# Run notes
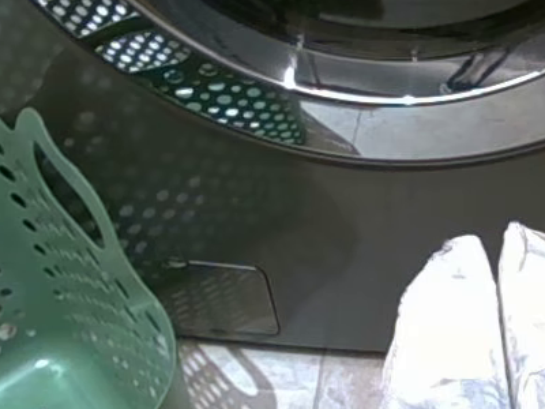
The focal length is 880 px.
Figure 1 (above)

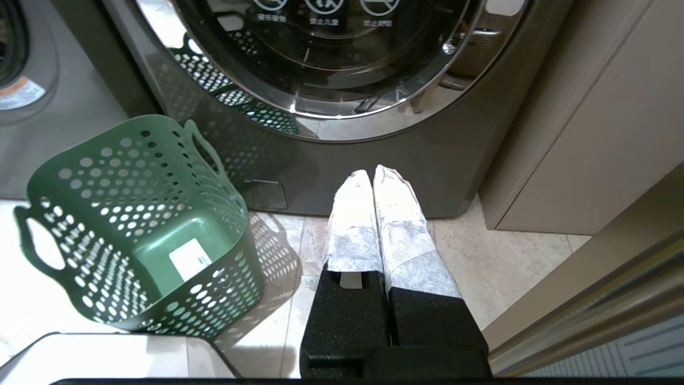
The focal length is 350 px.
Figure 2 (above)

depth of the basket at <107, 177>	697 millimetres
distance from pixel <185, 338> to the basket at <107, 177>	392 millimetres
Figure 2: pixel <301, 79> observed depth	562 millimetres
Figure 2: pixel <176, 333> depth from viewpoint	564 millimetres
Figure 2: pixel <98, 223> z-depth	723 millimetres
